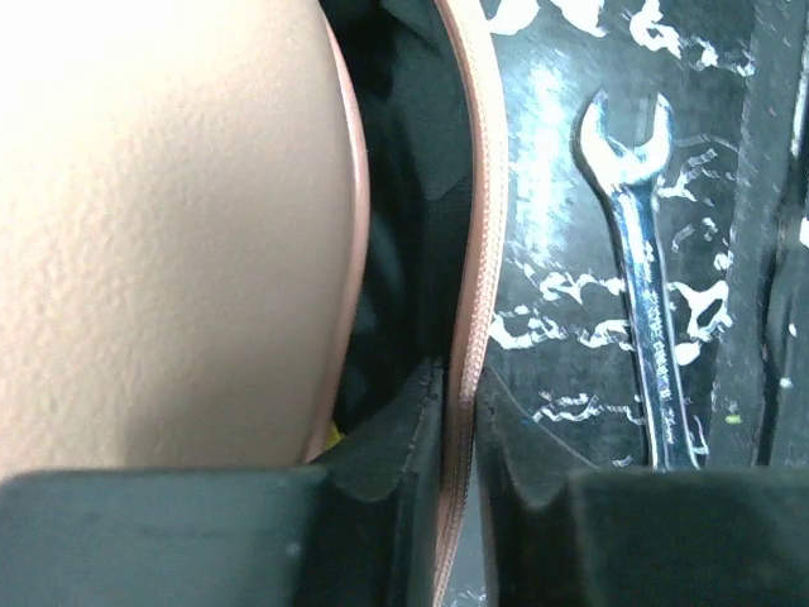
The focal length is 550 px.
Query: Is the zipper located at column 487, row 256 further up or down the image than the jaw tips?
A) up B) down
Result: A) up
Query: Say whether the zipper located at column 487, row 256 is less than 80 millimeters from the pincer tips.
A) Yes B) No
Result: A) Yes
